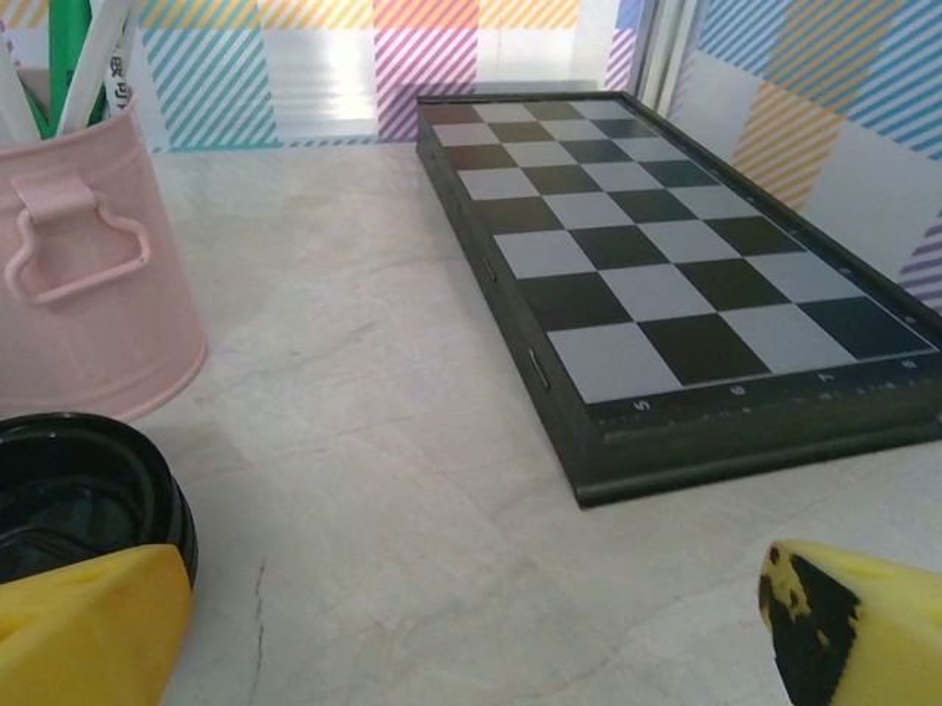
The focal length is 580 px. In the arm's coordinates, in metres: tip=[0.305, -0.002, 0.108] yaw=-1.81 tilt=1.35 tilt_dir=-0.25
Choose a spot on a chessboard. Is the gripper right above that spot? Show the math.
Chessboard: at (695, 337)
Spot straight below the gripper: below the picture
Offset right in the picture ≈ 0.096 m
Offset up in the picture ≈ 0.140 m
Picture right, in the arm's axes = (cos(yaw), sin(yaw)) = (cos(-1.81), sin(-1.81)) = (-0.237, -0.972)
Picture up, in the arm's axes = (-sin(yaw), cos(yaw)) = (0.972, -0.237)
Move = offset right × picture right + offset up × picture up = 0.096 × (-0.237, -0.972) + 0.140 × (0.972, -0.237) = (0.113, -0.126) m
New position = tip + move = (0.305, -0.002) + (0.113, -0.126) = (0.418, -0.128) m
Length of the move = √(0.113² + (-0.126)²) = 0.169 m
Lined up (within 0.02 m)? 0.169 ≥ 0.02, so no
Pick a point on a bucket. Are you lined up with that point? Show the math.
Bucket: at (103, 337)
Spot straight below the gripper: below the picture
Offset right in the picture ≈ -0.136 m
Offset up in the picture ≈ 0.121 m
Picture right, in the arm's axes = (cos(yaw), sin(yaw)) = (cos(-1.81), sin(-1.81)) = (-0.237, -0.972)
Picture up, in the arm's axes = (-sin(yaw), cos(yaw)) = (0.972, -0.237)
Move = offset right × picture right + offset up × picture up = -0.136 × (-0.237, -0.972) + 0.121 × (0.972, -0.237) = (0.150, 0.104) m
New position = tip + move = (0.305, -0.002) + (0.150, 0.104) = (0.455, 0.102) m
Length of the move = √(0.150² + 0.104²) = 0.183 m
Lined up (within 0.02 m)? 0.183 ≥ 0.02, so no
